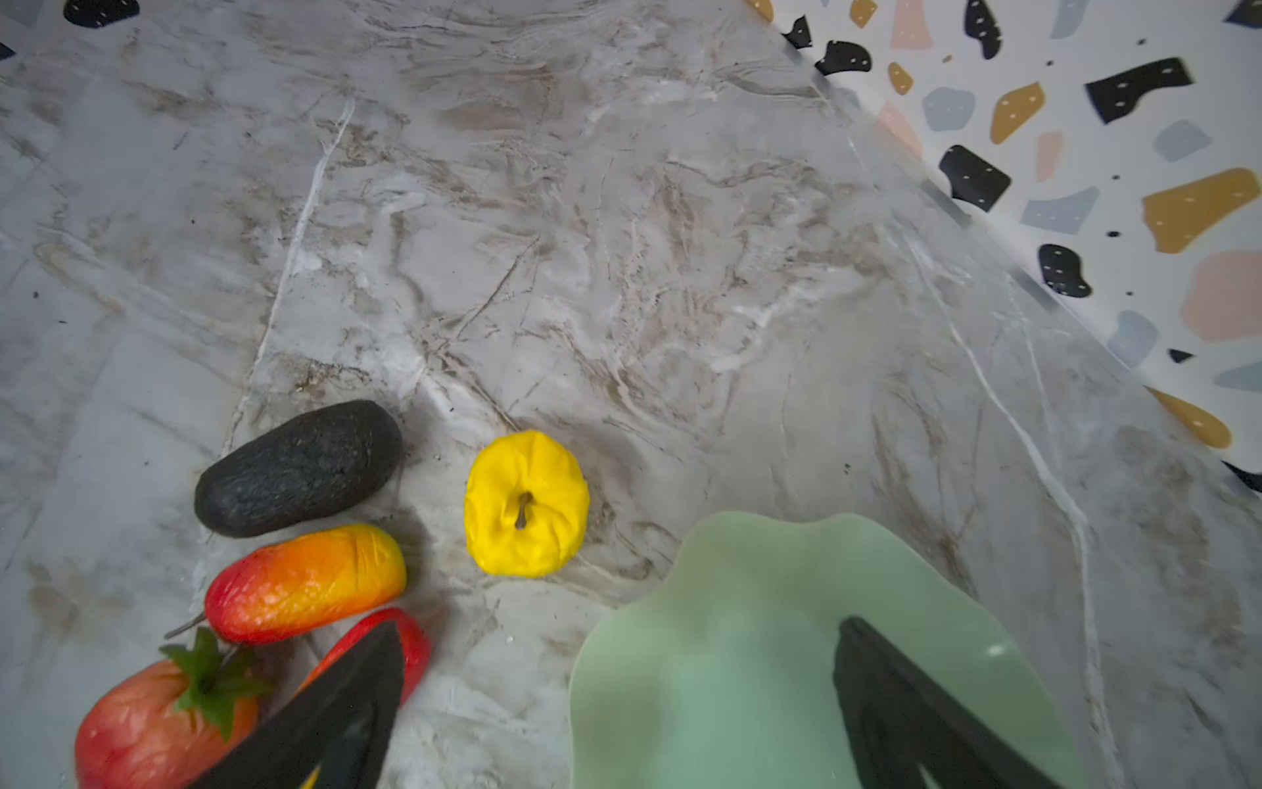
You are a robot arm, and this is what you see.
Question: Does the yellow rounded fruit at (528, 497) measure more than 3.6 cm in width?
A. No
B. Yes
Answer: B.

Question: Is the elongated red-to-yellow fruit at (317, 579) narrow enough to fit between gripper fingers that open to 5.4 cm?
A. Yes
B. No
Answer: A.

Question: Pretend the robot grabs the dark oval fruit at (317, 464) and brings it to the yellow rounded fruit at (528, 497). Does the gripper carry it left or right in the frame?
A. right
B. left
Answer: A.

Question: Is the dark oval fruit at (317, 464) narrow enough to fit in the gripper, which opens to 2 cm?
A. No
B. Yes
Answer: A.

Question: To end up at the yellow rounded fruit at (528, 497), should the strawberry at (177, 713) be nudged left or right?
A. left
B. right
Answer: B.

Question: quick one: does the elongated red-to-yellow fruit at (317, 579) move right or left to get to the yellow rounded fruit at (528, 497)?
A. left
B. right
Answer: B.

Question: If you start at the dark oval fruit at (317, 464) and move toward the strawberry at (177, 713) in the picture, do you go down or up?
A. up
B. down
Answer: B.

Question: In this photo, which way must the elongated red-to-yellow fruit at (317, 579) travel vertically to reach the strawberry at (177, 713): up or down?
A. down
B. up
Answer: A.

